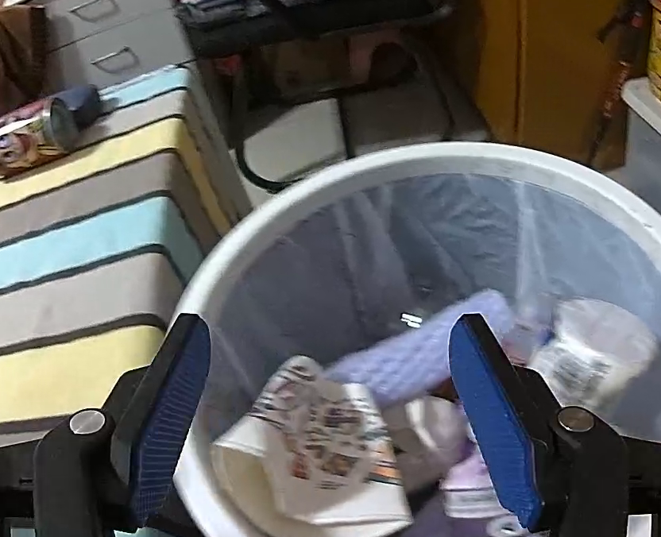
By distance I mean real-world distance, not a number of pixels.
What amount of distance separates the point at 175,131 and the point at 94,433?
0.32 m

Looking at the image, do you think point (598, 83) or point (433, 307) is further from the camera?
point (598, 83)

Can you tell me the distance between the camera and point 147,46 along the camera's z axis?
0.94 metres

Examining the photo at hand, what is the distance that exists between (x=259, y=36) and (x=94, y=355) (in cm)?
68.8

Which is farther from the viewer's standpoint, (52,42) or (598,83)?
(52,42)

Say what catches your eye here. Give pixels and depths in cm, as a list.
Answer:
- printed paper cup (326, 442): 19.7 cm
- white labelled container (589, 353): 14.5 cm
- lilac bumpy sheet (414, 361): 23.2 cm
- striped bed (20, 314): 25.0 cm

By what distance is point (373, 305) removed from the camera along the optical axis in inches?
12.09

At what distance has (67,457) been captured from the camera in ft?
0.22

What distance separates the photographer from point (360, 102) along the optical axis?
123.0 cm

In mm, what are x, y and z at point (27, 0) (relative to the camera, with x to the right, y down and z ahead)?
(-664, -558, 790)

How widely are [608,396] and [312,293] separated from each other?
17.4 centimetres

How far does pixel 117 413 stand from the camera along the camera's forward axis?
0.267 ft

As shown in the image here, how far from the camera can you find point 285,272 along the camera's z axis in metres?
0.26

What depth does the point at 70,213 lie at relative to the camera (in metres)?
0.31

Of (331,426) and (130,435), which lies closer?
(130,435)

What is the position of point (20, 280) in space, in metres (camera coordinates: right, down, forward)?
(-0.199, 0.013, 0.270)

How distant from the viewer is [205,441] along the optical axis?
180mm

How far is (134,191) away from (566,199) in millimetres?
266
